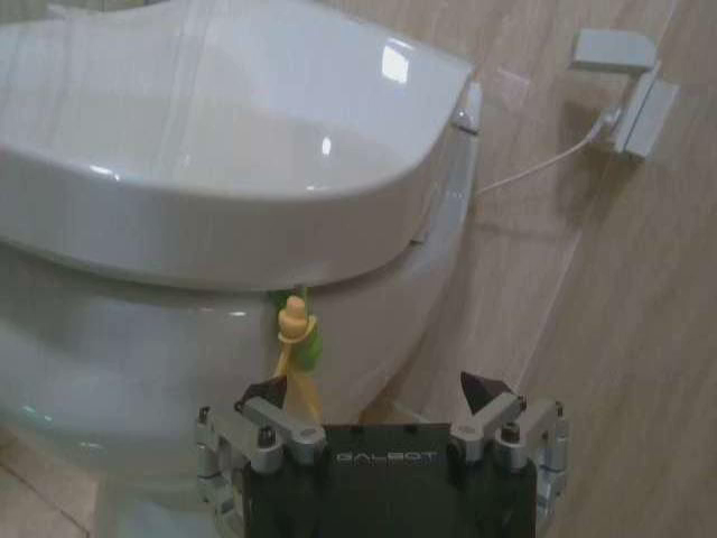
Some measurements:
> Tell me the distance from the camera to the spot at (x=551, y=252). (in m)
around 0.757 m
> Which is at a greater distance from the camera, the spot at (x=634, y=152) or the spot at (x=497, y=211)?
the spot at (x=497, y=211)
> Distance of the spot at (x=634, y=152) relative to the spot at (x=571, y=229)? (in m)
around 0.183 m
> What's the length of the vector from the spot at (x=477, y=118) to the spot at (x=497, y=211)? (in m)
around 0.222 m
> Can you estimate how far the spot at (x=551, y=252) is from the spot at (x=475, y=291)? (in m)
around 0.165 m
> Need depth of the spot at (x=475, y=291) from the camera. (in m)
around 0.803 m
